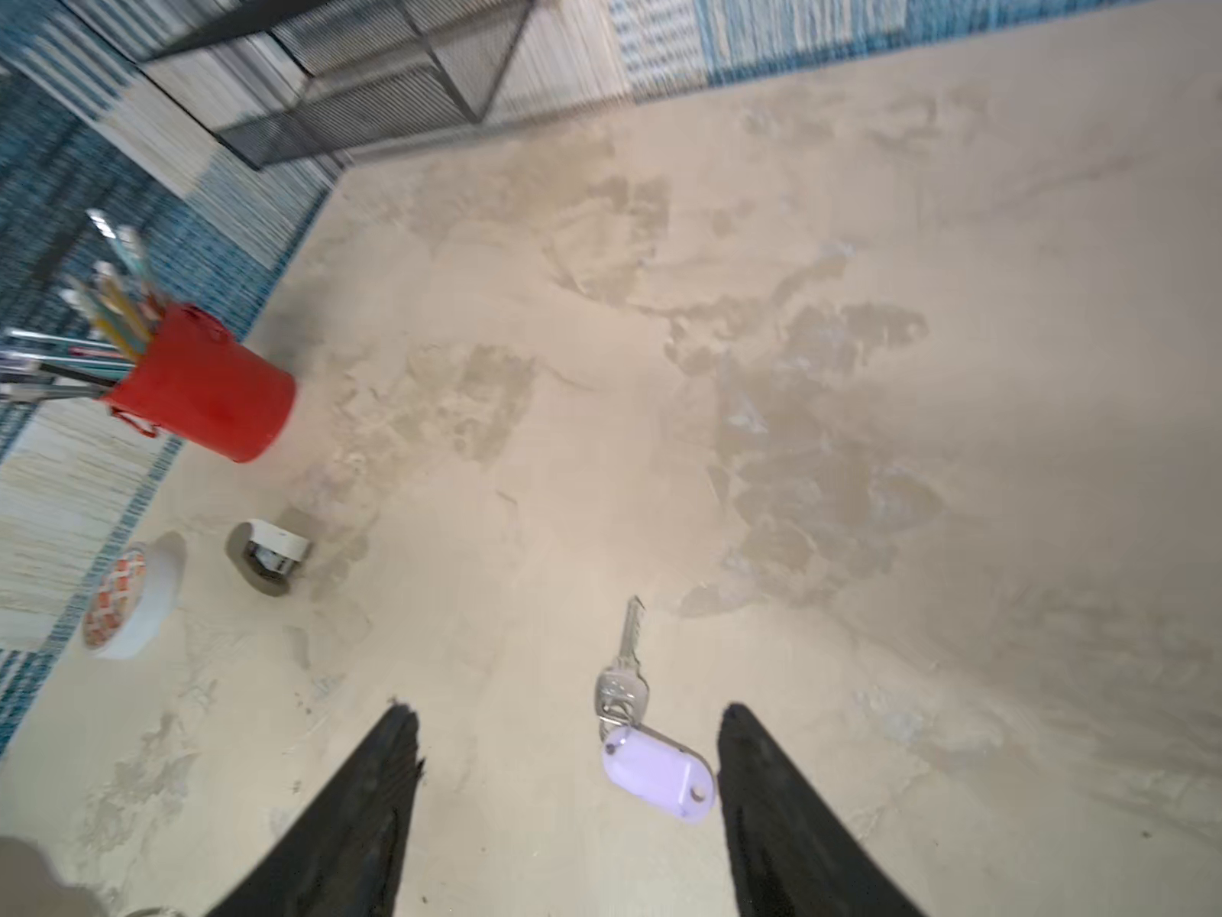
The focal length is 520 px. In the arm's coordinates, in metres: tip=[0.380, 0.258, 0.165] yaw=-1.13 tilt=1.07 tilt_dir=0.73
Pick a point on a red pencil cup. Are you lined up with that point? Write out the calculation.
Red pencil cup: at (201, 390)
Spot straight below the gripper: (736, 768)
Gap right in the image: about -0.367 m
Gap up in the image: about 0.243 m
Image right, in the arm's axes = (cos(yaw), sin(yaw)) = (cos(-1.13), sin(-1.13)) = (0.427, -0.904)
Image up, in the arm's axes = (-sin(yaw), cos(yaw)) = (0.904, 0.427)
Move = gap right * image right + gap up * image up = -0.367 * (0.427, -0.904) + 0.243 * (0.904, 0.427) = (0.063, 0.436) m
Goal = tip + move = (0.380, 0.258) + (0.063, 0.436) = (0.443, 0.694) m
Distance to move = sqrt(0.063^2 + 0.436^2) = 0.441 m
Lined up (within 0.02 m)? 0.441 >= 0.02, so no
